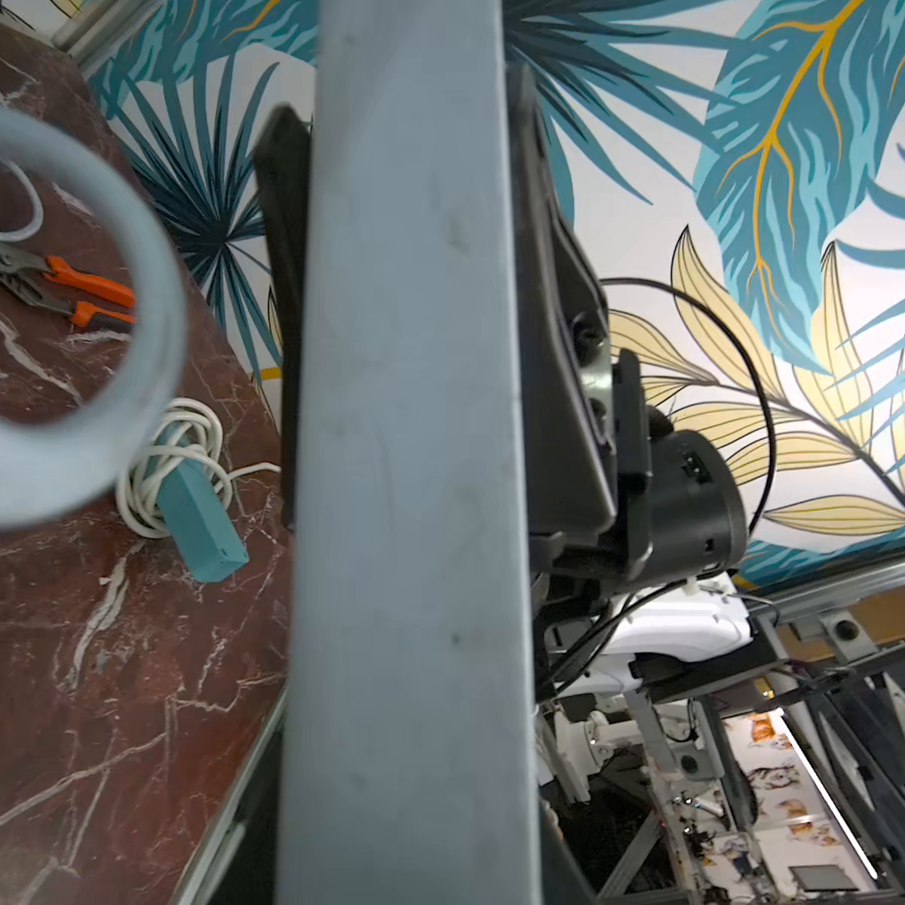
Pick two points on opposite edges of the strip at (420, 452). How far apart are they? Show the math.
Physical size ≈ 2.6 cm
Edges: (299, 452), (523, 452)
Apparent size = 523 - 299 = 224 px
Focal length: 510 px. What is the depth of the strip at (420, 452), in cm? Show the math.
Depth = focal length · physical size / apparent size = 510 · 2.6 / 224 = 5.9 cm
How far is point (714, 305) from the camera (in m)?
0.613
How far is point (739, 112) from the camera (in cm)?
55.0
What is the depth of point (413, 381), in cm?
5.9
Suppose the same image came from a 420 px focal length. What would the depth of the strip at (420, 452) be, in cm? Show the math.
Depth = focal length · physical size / apparent size = 420 · 2.6 / 224 = 4.9 cm
